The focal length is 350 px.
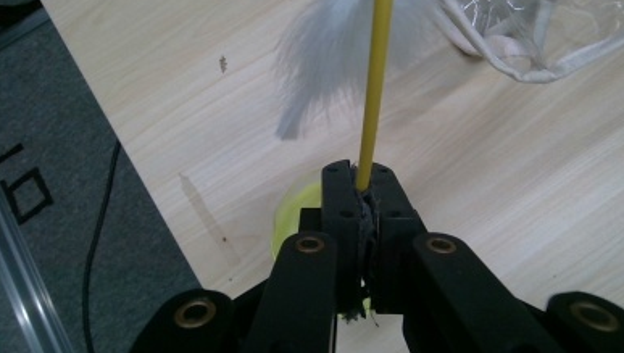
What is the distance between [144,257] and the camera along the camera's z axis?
913mm

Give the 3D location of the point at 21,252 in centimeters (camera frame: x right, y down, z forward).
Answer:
(-76.8, 20.1, 94.4)

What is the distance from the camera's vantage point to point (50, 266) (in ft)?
3.06

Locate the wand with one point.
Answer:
[374, 83]

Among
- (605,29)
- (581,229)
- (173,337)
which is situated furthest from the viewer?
(605,29)

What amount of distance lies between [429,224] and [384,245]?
20.2cm

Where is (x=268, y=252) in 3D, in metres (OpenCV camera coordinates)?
(-0.034, 0.060, 0.280)

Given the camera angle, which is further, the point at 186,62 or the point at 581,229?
the point at 186,62

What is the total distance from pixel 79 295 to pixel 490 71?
1057 mm

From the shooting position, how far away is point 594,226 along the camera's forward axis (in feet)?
0.86

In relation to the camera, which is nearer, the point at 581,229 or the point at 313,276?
the point at 313,276

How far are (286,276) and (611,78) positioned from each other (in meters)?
0.34

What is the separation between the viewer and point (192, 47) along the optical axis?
31.2 centimetres

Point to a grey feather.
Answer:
(329, 68)

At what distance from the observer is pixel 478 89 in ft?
0.94

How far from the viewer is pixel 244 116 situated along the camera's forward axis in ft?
0.98

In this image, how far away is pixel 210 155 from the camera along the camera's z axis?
296mm

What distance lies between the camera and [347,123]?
0.29m

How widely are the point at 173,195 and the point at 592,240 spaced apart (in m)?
0.33
